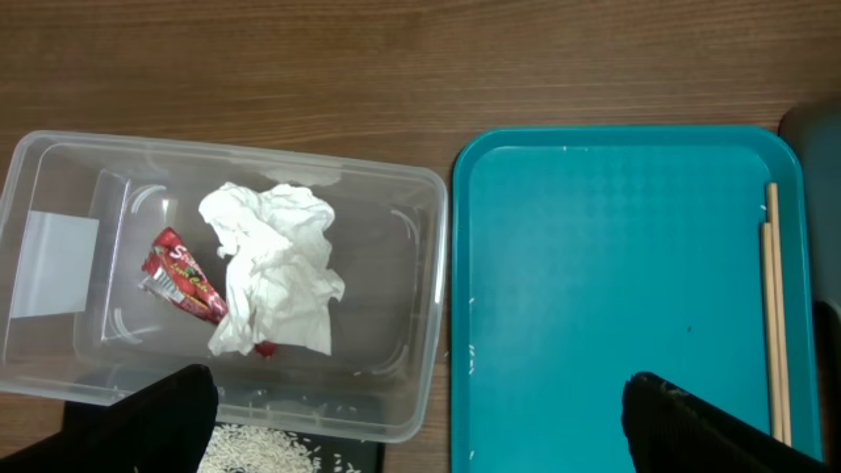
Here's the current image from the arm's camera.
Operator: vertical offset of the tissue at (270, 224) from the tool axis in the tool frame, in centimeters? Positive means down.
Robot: 7.2
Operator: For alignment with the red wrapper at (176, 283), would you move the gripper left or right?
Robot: left
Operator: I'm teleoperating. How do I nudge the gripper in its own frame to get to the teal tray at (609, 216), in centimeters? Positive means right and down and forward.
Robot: [16.9, 8.0, 28.4]
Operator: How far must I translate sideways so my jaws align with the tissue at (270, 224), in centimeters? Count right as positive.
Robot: -12.5
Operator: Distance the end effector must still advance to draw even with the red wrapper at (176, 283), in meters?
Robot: 0.229
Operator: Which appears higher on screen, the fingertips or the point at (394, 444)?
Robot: the fingertips
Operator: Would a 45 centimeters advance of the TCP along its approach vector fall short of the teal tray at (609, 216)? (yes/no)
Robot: no
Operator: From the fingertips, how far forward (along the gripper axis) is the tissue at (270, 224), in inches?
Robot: 9.8
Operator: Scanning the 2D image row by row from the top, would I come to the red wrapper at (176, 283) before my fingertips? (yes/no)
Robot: yes
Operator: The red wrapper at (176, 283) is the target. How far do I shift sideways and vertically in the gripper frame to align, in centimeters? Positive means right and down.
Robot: [-20.4, 11.7]
